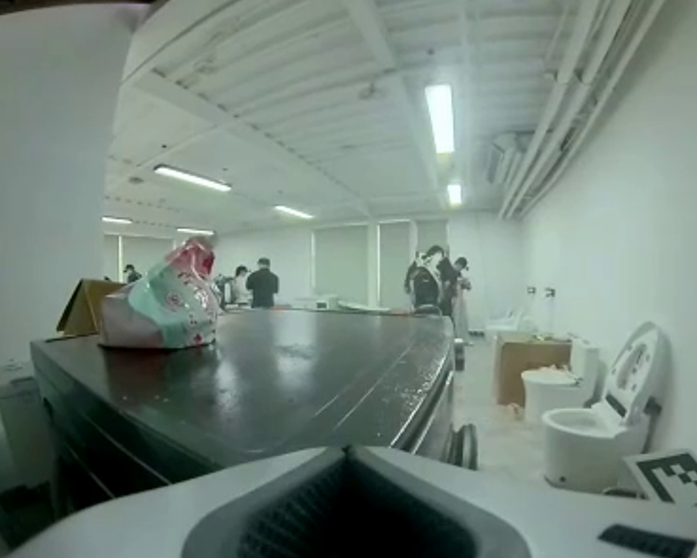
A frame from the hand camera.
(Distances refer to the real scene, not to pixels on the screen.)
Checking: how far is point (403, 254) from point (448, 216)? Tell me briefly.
Close to 102 centimetres.
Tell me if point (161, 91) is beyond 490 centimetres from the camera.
no
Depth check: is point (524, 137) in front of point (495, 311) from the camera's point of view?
yes
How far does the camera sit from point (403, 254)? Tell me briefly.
Its depth is about 448 centimetres.
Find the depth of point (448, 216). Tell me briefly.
Point (448, 216) sits about 457 centimetres away.
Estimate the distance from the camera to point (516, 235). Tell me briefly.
Its depth is about 437 centimetres.
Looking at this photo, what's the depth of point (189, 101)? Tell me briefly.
Point (189, 101) sits about 237 centimetres away.
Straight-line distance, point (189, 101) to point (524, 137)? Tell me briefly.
My estimate is 346 centimetres.
